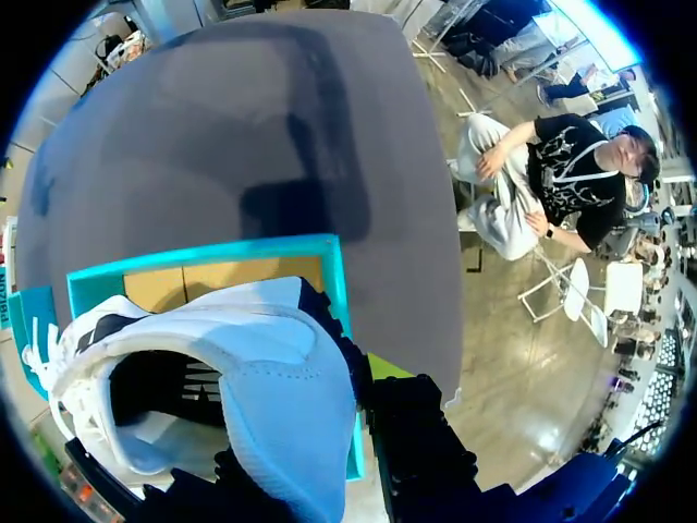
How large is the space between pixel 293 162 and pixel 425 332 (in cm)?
34.2

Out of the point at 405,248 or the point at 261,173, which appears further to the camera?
the point at 405,248

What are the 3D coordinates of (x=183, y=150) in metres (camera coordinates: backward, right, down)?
(-0.278, -0.274, -0.195)

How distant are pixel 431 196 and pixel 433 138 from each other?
0.120 metres

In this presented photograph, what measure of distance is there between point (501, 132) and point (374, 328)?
0.887 m

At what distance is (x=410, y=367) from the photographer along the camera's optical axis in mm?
356

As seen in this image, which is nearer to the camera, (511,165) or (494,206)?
(511,165)

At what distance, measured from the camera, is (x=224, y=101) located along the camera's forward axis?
0.938ft

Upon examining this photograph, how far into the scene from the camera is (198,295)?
0.944 feet

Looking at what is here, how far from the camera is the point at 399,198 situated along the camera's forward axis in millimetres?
344

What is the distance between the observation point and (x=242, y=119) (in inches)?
11.61

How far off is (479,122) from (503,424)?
2.508 meters

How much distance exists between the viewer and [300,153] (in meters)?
0.315

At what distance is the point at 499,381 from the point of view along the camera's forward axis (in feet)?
4.576

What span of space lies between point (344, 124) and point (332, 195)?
129 millimetres

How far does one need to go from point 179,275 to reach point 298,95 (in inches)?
13.88

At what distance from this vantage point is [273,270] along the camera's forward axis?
12.16 inches

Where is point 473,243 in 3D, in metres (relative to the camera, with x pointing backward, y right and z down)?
(-1.280, 0.789, -0.146)

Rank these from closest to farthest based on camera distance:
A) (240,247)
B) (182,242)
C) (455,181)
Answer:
(240,247) < (182,242) < (455,181)

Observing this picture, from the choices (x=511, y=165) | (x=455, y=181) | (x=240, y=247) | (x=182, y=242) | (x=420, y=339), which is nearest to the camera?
(x=240, y=247)

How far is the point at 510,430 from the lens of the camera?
152.3 centimetres

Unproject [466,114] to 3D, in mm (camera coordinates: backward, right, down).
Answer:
(-1231, 868, -1099)

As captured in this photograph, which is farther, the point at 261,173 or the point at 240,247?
the point at 261,173
